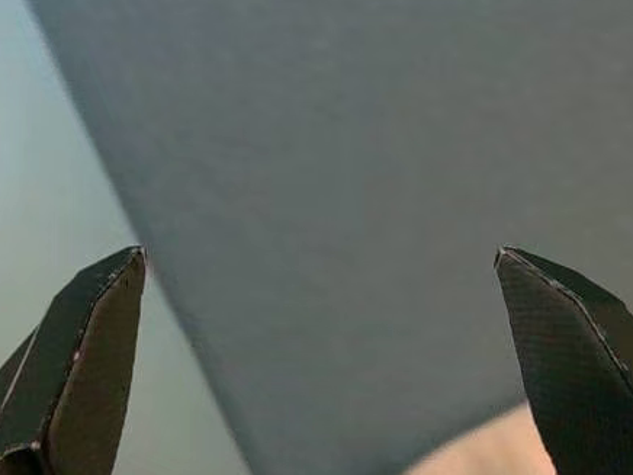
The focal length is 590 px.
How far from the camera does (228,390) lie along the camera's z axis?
1.150 ft

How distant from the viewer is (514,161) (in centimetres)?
34.5

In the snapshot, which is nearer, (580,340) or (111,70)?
(580,340)

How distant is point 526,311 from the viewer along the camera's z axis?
0.105m

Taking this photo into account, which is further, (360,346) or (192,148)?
(360,346)

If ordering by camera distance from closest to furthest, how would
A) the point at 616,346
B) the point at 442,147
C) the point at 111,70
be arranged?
1. the point at 616,346
2. the point at 111,70
3. the point at 442,147

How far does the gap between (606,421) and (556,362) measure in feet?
0.046

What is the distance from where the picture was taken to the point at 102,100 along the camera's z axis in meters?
0.275

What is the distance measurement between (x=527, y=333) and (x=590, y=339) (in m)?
0.020

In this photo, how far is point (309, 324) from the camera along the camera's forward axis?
346 mm

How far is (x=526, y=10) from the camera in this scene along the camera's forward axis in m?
0.314

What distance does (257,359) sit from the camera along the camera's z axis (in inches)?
13.59

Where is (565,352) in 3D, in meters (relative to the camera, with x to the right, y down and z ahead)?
(0.037, 0.017, 0.092)

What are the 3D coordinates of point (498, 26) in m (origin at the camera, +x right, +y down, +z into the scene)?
(0.097, -0.113, 0.313)

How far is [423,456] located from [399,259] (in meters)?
0.145

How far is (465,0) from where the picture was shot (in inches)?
11.91

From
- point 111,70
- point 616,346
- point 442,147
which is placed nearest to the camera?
point 616,346

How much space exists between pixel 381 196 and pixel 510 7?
0.121m

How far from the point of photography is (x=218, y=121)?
290 millimetres

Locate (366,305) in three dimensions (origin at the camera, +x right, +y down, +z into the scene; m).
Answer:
(0.028, 0.039, 0.351)

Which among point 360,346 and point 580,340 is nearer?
point 580,340

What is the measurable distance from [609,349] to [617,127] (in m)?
0.320

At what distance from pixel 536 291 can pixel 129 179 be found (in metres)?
0.235
